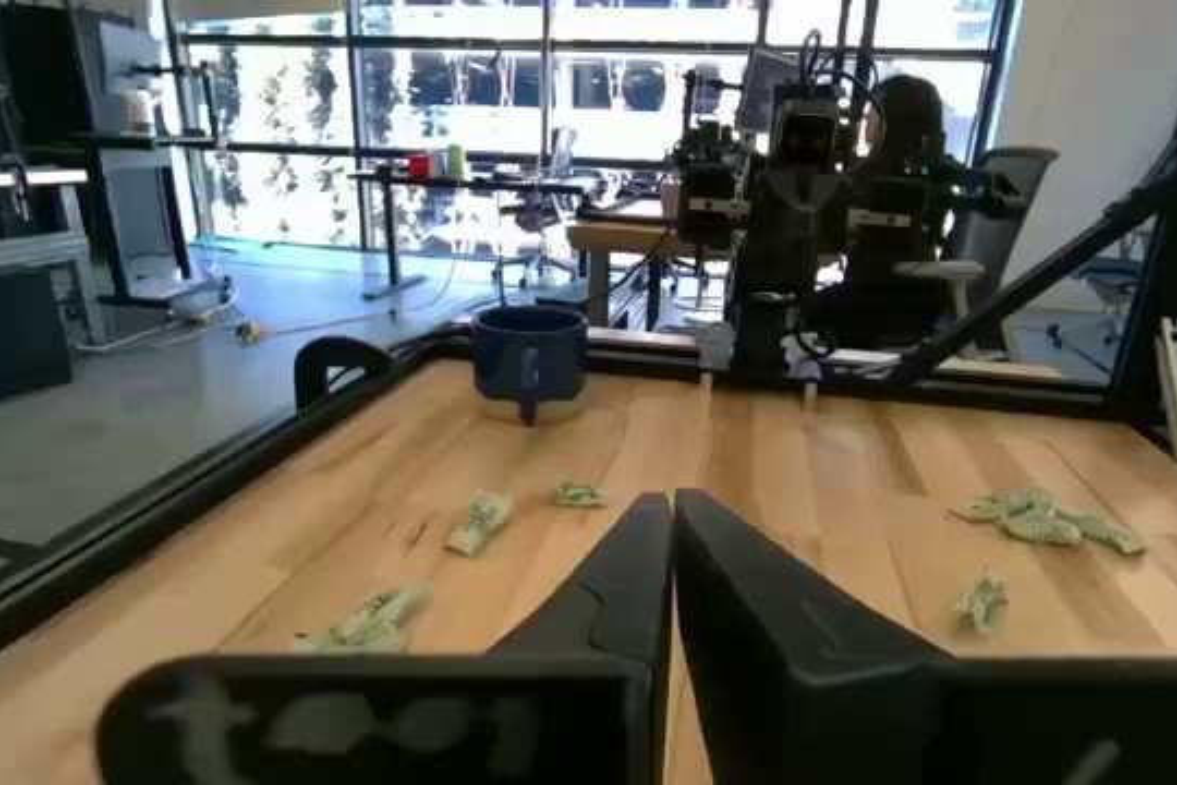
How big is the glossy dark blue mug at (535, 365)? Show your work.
True span ≈ 9.7 cm
Edge pixels: (476, 365), (585, 365)
Apparent span = 585 − 476 = 109 px
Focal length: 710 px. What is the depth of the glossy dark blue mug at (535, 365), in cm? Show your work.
Depth = focal length × true span / apparent span = 710 × 9.7 / 109 = 63.2 cm
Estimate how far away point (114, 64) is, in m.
3.848
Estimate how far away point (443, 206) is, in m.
4.736
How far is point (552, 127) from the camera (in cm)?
439.3
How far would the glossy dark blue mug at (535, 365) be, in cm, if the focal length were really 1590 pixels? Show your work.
Depth = focal length × true span / apparent span = 1590 × 9.7 / 109 = 141.5 cm
